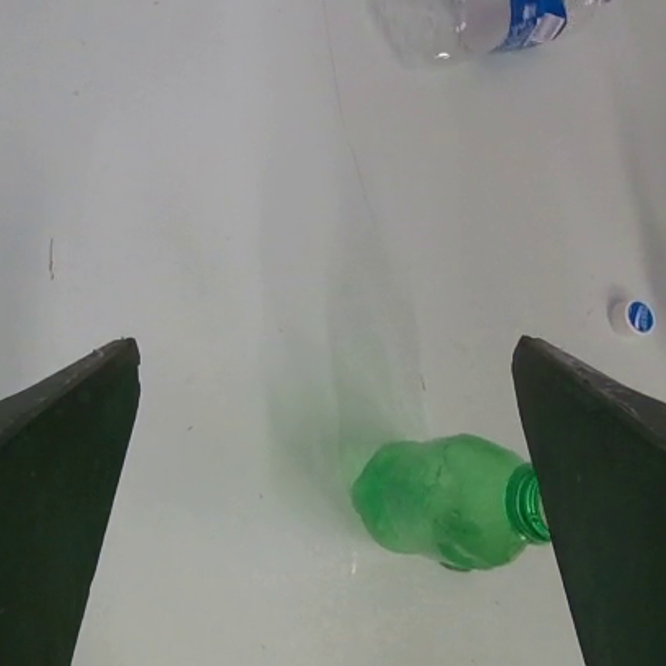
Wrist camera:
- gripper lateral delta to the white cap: 23.0 cm right
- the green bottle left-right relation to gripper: right
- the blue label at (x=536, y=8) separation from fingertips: 44.8 cm
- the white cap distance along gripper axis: 20.5 cm
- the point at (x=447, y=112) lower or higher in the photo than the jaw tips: higher
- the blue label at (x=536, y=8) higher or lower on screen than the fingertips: higher
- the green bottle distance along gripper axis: 2.1 cm
